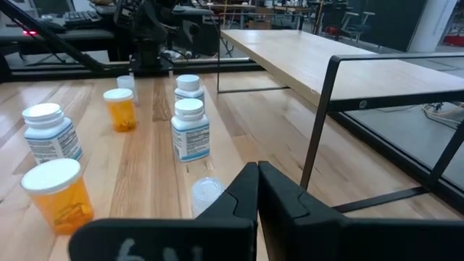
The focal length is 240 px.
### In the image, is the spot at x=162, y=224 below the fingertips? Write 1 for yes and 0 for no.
1.

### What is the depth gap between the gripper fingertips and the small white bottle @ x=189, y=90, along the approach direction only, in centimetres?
31.8 centimetres ahead.

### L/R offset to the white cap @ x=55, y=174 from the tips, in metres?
Probably 0.177 metres to the left.

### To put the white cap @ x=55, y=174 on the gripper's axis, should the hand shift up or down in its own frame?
You'd move down.

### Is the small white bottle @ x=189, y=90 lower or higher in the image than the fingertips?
In the image, the small white bottle @ x=189, y=90 appears higher than the fingertips.

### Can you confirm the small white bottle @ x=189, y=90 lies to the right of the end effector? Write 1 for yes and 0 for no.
0

